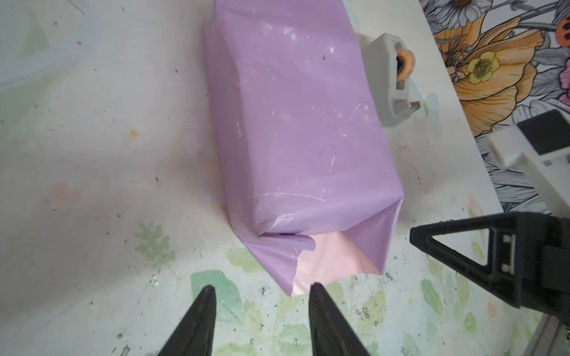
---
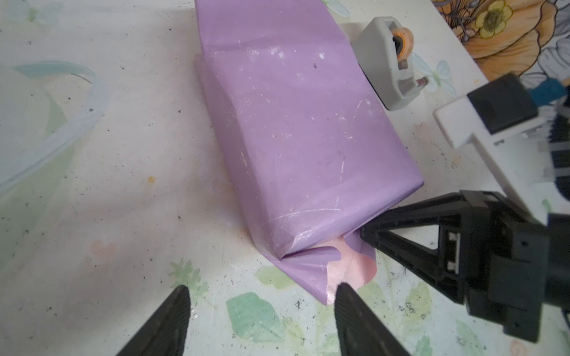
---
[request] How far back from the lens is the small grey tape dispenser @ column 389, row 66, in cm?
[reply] 32.1 cm.
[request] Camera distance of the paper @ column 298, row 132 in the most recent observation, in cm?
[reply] 16.1 cm.
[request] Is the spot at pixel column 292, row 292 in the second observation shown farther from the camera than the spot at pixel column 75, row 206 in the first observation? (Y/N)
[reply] Y.
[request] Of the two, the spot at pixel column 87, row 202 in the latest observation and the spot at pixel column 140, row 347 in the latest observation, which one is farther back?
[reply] The spot at pixel column 87, row 202 in the latest observation.
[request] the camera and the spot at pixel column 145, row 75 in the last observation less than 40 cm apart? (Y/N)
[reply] Y.
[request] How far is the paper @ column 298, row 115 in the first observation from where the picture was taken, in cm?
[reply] 15.9 cm.
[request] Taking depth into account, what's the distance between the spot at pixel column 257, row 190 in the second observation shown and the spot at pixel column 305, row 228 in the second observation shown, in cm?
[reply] 3.6 cm.
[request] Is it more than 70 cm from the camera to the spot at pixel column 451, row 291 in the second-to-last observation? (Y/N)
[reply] N.
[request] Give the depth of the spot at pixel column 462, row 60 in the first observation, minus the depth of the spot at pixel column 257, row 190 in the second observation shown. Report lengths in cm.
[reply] 45.8 cm.
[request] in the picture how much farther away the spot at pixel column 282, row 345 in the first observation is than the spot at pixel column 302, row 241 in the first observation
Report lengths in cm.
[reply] 3.1 cm.
